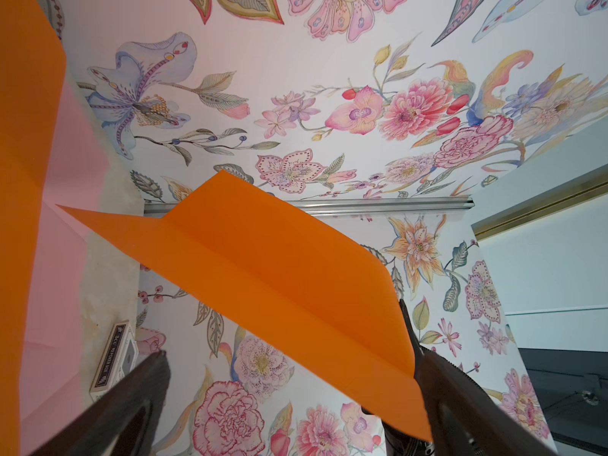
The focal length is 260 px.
> how far forward must the claw go to be level with the orange sheet located at (0, 60)
Measure in cm.
Approximately 13.0 centimeters.
> how much do i slide the jaws over and up or down so they're lined up on the orange sheet located at (0, 60)
Measure in cm.
19.1 centimeters to the left and 10.1 centimeters up should do it.
